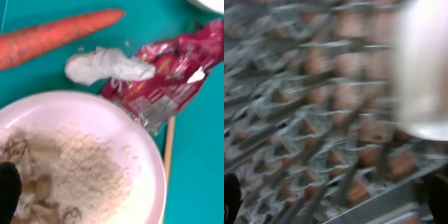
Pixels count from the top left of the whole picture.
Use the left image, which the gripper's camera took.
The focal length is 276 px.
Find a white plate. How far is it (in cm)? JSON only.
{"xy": [133, 149], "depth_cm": 25.8}
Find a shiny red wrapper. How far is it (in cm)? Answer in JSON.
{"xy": [171, 76], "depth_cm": 25.2}
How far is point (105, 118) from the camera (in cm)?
25.2
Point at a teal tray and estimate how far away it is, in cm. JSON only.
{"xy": [219, 122], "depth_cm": 28.5}
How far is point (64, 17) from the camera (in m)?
0.257
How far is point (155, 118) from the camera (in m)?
0.239
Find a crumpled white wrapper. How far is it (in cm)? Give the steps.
Location: (105, 66)
Endpoints: (64, 69), (143, 61)
Apparent span = sqrt((143 - 64)^2 + (69 - 61)^2) = 79 px
Actual span: about 6.8 cm
Distance = focal length * actual span / apparent span = 276 * 6.8 / 79 = 23.8 cm
